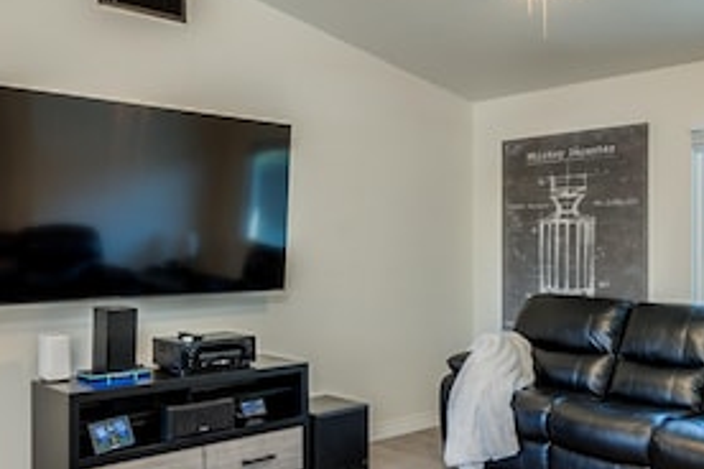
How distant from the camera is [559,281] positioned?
5.11 meters

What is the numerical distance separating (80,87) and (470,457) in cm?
278

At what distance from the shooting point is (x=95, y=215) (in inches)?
135

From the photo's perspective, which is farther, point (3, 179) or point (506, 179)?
point (506, 179)

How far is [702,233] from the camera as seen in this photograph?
4481mm

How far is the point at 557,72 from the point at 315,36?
1.62m

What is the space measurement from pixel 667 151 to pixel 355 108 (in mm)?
1983

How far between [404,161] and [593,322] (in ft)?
5.60

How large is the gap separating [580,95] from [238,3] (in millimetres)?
2386

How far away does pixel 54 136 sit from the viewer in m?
3.29

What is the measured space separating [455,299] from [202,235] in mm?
2359

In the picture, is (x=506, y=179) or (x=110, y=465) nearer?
(x=110, y=465)

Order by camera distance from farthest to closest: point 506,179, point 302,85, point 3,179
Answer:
point 506,179, point 302,85, point 3,179

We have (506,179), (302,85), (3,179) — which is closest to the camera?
(3,179)

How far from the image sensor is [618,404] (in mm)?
3854

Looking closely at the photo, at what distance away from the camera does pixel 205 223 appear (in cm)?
384

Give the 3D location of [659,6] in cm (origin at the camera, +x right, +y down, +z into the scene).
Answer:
(158, -117, 378)

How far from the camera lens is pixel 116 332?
340 centimetres

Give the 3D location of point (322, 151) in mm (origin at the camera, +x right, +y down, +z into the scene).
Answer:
(-179, -519, 4646)

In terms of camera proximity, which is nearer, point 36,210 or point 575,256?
point 36,210

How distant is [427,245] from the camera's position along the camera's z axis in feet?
17.4

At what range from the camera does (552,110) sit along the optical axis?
205 inches

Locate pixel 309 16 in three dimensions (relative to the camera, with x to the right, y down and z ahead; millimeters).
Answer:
(-249, -1315, 4474)
